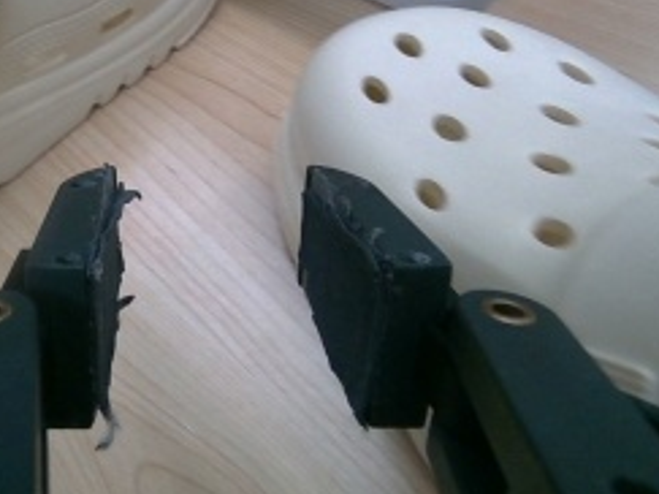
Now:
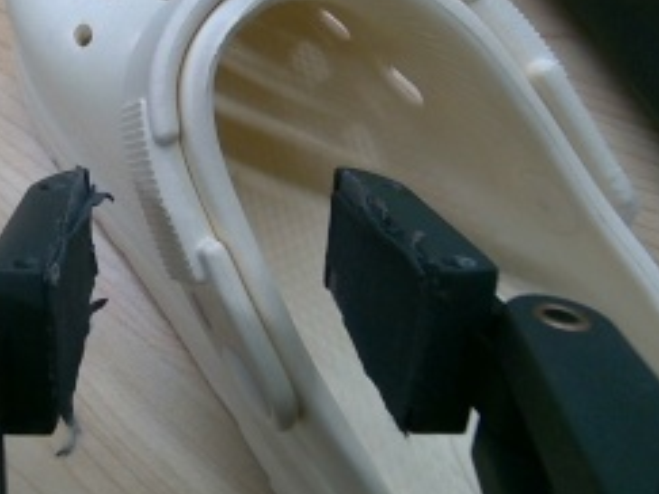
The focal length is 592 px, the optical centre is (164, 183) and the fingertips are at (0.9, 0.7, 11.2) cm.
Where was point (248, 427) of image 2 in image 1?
out of view
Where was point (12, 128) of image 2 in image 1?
[255, 235]
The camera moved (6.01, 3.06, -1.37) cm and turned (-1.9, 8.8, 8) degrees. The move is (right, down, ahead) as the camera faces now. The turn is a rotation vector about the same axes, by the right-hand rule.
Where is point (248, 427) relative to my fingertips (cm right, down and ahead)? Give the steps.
Same point in image 1: out of view, so can't triangulate
Depth ≈ 14.7 cm
Right of the camera = (x - centre x) * depth / focal length = (248 - 164) * 14.7 / 592 = 2.1 cm
Down from the camera = (y - centre y) * depth / focal length = (427 - 183) * 14.7 / 592 = 6.1 cm
From the fingertips = (right, down, depth) - fingertips = (2.1, 6.1, 14.7) - (0.9, 0.7, 11.2) = (1.2, 5.4, 3.5) cm
Between the fingers? no
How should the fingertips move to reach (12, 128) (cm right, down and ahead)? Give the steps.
Same point in image 1: (255, 235)
Lens distortion: small
Without the rotation = (255, 235) rotated by (1.9, -8.8, -8) degrees = (168, 208)
Parallax in x = 168 - 12 = 156 px
Pixels from centre = 168 - 164 = 4 px
Depth = (focal length * move right - pixels from centre * move ahead) / parallax = (592 * 6.01 - 4 * (-1.37)) / 156 = (3557.92 - (-5.48)) / 156 = 3563.4 / 156 = 22.8 cm
Right of the camera = (x - centre x) * depth / focal length = (12 - 164) * 22.8 / 592 = -5.9 cm
Down from the camera = (y - centre y) * depth / focal length = (128 - 183) * 22.8 / 592 = -2.1 cm
From the fingertips = (right, down, depth) - fingertips = (-5.9, -2.1, 22.8) - (0.9, 0.7, 11.2) = (-6.8, -2.8, 11.6) cm
Between the fingers? no
